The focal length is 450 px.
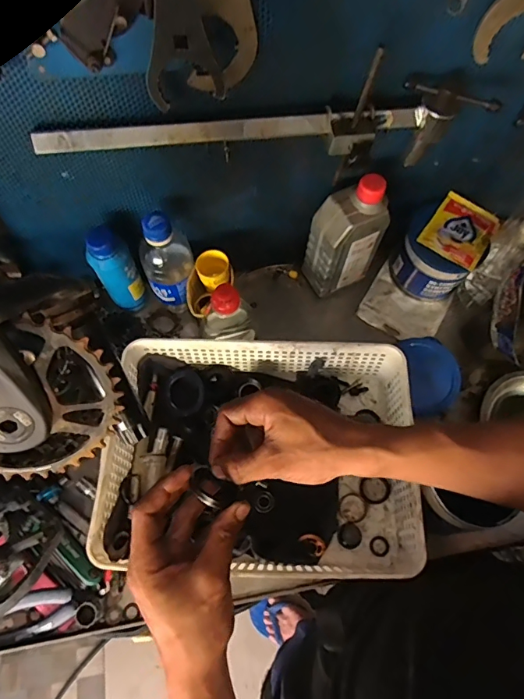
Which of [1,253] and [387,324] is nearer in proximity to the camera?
[1,253]

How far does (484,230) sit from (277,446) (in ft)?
1.398

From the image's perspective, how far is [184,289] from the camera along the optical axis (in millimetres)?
561

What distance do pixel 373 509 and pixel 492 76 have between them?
475 millimetres

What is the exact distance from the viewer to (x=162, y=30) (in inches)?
13.07

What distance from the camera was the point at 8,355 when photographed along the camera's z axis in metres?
0.263

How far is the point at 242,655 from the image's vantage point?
3.675 feet

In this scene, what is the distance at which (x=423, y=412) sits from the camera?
0.586 meters

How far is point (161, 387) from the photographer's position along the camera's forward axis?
57.2 centimetres

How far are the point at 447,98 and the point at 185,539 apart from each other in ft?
1.547

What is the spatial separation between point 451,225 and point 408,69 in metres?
0.218

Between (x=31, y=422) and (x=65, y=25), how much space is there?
286 millimetres

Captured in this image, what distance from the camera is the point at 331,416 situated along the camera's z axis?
1.249ft

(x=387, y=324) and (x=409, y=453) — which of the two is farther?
(x=387, y=324)

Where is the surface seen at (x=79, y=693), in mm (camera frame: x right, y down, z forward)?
(-466, 878, 1142)

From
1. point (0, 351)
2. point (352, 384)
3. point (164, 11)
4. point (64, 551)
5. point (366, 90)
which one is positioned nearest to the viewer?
point (0, 351)

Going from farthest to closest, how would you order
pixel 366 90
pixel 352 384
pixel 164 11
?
pixel 352 384, pixel 366 90, pixel 164 11

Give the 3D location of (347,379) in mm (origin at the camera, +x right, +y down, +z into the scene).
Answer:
(112, 39, 589)

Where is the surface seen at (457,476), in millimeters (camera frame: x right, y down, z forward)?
(157, 102, 360)

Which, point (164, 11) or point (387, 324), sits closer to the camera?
point (164, 11)

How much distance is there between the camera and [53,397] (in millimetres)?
306

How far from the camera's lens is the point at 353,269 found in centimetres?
60.6

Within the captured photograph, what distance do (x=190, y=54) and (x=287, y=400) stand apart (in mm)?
284
